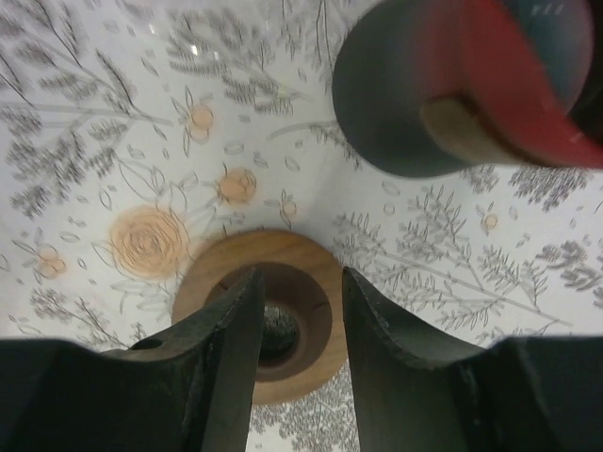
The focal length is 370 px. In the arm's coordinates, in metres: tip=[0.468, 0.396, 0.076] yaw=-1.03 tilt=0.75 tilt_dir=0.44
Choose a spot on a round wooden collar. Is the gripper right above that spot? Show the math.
Round wooden collar: pixel (285, 254)
Where the gripper would land: (294, 257)
Error right in the picture: about -0.004 m
Error up in the picture: about 0.001 m
Picture right, in the arm's axes = (cos(yaw), sin(yaw)) = (cos(-1.03), sin(-1.03)) = (0.515, -0.857)
Picture up, in the arm's axes = (-sin(yaw), cos(yaw)) = (0.857, 0.515)
Move = error right * picture right + error up * picture up = -0.004 * (0.515, -0.857) + 0.001 * (0.857, 0.515) = (-0.001, 0.004) m
Target = tip + move = (0.468, 0.396) + (-0.001, 0.004) = (0.467, 0.400) m
Length of the move = sqrt((-0.001)^2 + 0.004^2) = 0.004 m
Lined up (within 0.02 m)? 0.004 < 0.02, so yes
